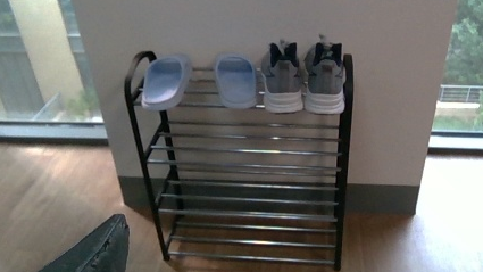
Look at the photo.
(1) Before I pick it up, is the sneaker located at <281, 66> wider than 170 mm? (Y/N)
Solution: N.
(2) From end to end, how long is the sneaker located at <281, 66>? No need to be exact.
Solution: 142 mm.
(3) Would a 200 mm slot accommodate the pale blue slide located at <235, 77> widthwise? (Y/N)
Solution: Y.
